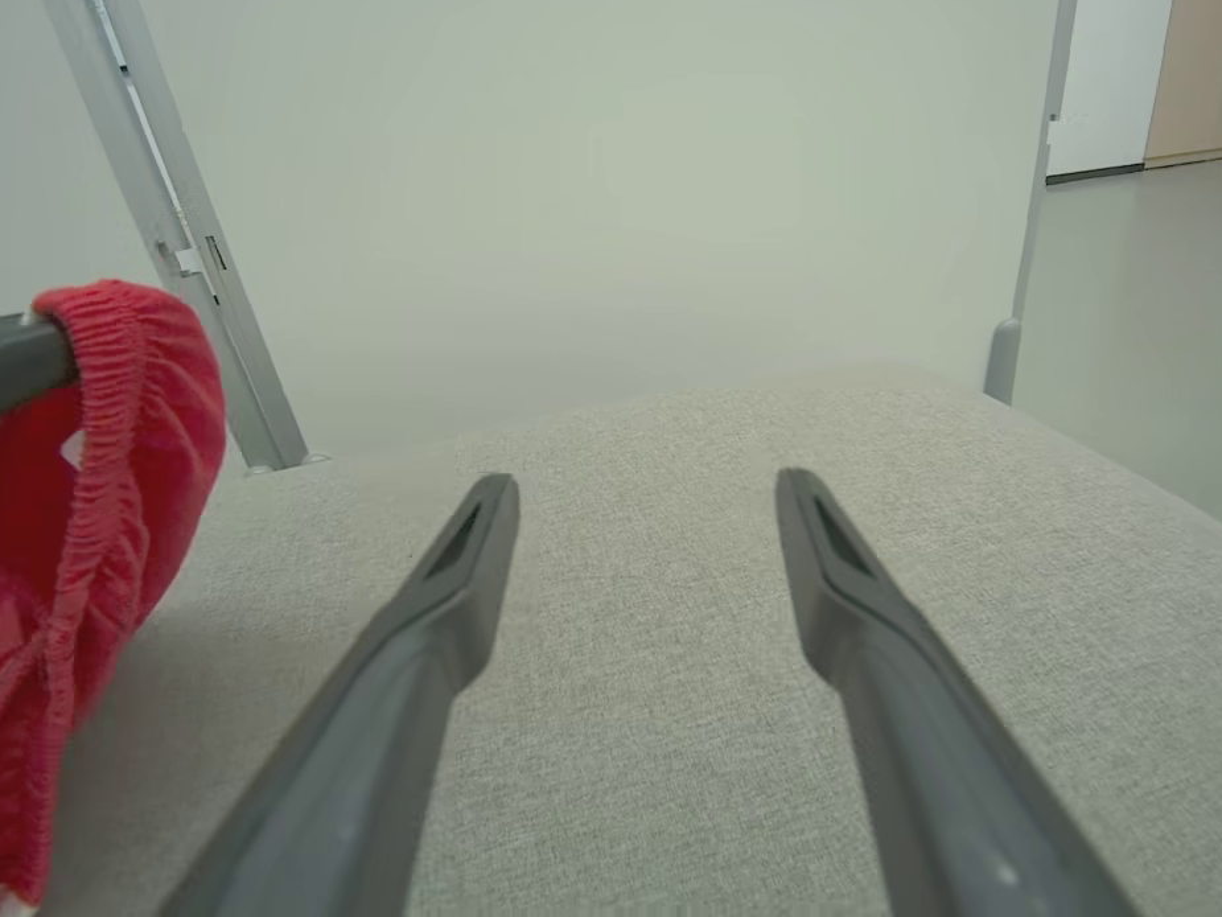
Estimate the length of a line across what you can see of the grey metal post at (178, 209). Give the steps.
True size ≈ 7.8 cm
Opposite edges: (137, 226), (209, 198)
Size in pixels = √((209 - 137)² + (226 - 198)²) = 77 px
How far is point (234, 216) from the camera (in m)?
0.66
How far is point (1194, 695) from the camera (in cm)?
23.6
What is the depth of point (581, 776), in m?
0.23
